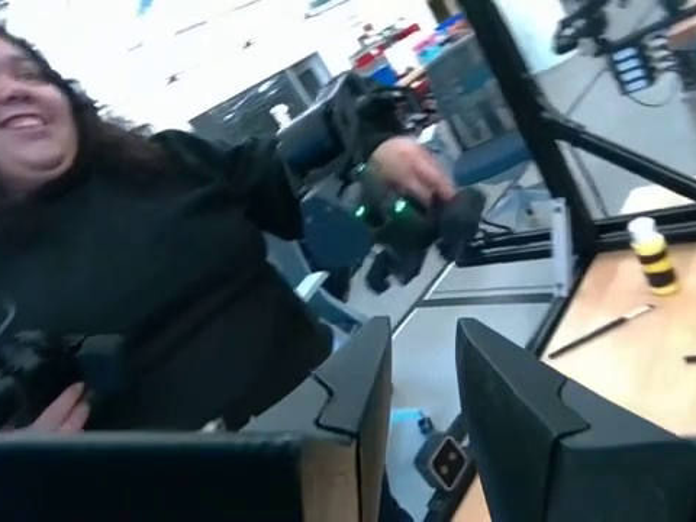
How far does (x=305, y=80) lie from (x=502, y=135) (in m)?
2.81

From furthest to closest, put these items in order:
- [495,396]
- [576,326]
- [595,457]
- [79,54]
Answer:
[79,54] > [576,326] > [495,396] > [595,457]

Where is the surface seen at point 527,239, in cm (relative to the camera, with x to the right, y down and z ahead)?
(33.2, -3.9, 84.7)

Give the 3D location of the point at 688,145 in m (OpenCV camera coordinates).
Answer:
(1.842, -0.624, 2.393)

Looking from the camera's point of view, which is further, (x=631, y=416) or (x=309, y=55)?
(x=309, y=55)

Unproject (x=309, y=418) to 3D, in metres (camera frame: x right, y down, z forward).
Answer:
(-0.005, 0.021, 0.062)

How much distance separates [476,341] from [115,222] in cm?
56.2

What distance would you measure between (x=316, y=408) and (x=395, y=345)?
251.7 centimetres

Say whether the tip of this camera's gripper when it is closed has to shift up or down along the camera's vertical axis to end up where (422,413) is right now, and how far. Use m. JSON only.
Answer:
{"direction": "down", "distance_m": 0.609}

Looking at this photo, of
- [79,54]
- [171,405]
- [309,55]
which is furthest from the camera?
[309,55]

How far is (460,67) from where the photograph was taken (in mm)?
2888

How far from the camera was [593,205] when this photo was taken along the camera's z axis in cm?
71.4

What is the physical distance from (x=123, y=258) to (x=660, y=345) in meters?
0.61

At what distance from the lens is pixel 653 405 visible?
1.470 feet

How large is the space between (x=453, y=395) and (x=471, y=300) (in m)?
0.69

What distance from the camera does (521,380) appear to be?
72 millimetres

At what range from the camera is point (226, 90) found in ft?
15.06

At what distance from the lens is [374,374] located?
0.250 ft

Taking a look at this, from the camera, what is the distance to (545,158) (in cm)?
67.0

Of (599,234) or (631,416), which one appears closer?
(631,416)

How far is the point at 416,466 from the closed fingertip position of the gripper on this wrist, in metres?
0.44

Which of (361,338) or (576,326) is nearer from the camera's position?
(361,338)

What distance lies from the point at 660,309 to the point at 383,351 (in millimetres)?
592

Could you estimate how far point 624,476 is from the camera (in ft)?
0.15

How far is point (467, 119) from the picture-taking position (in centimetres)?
297.0

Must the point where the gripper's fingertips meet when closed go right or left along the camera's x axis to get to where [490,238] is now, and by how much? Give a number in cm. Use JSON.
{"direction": "right", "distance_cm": 26.5}

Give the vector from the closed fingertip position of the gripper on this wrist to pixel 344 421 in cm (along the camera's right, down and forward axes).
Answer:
(-1.9, 0.3, -4.6)
